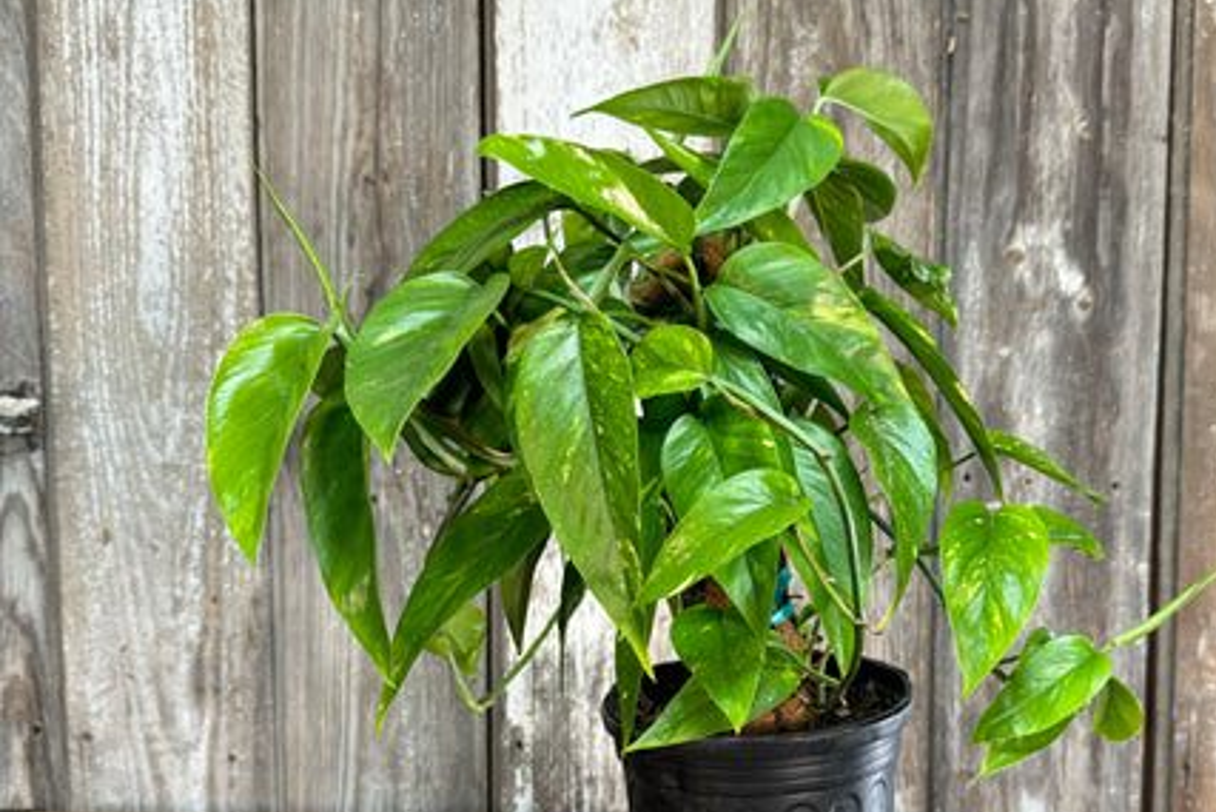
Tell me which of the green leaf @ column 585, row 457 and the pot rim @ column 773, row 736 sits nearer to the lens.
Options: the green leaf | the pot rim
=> the green leaf
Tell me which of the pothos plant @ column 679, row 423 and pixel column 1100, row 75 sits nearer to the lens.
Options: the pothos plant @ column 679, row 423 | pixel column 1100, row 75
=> the pothos plant @ column 679, row 423
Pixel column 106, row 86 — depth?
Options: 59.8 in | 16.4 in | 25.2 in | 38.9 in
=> 59.8 in
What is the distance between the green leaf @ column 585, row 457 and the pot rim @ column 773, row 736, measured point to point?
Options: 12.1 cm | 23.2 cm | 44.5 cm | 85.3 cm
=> 23.2 cm
